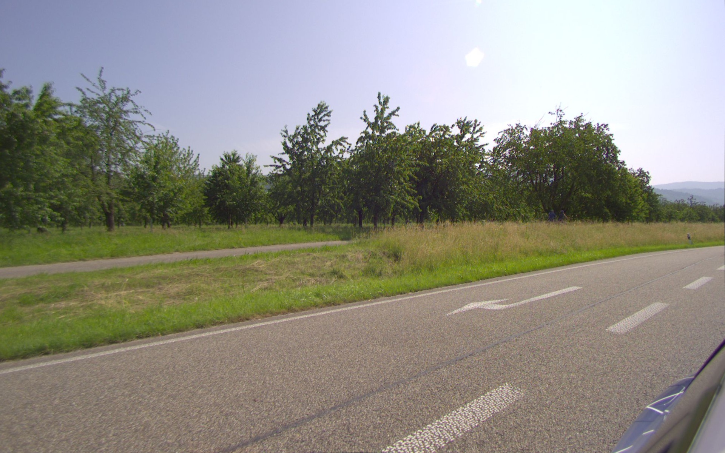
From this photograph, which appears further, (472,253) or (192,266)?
(472,253)

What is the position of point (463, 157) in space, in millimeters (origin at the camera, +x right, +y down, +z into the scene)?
(8254, -4896, 29352)

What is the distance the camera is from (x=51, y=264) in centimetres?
1110

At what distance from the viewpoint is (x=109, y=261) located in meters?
11.7

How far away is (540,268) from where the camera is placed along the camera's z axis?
41.4 feet

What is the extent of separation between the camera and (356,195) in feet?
75.9

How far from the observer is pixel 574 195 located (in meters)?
36.7

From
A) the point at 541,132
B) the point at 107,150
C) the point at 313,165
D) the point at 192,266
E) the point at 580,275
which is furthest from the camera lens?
the point at 541,132

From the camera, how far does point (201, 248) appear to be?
14.2 m

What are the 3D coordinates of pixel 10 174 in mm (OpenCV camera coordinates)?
(-12386, -1638, 13390)

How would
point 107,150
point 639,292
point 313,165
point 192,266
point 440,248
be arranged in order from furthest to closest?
point 313,165
point 107,150
point 440,248
point 192,266
point 639,292

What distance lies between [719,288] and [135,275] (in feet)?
45.6

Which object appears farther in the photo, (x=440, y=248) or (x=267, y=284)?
(x=440, y=248)

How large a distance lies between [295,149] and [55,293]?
72.3 feet

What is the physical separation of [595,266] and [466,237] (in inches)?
180

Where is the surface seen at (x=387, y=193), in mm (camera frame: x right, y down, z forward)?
(1886, -1768, 23975)

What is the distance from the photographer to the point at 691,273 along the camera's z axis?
11.7 metres

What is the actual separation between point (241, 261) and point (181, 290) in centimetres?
295

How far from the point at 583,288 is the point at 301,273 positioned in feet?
22.7

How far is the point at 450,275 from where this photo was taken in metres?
10.4

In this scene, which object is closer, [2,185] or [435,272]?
[435,272]

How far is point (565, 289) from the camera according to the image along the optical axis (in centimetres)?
865

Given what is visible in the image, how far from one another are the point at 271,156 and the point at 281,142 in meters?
1.83
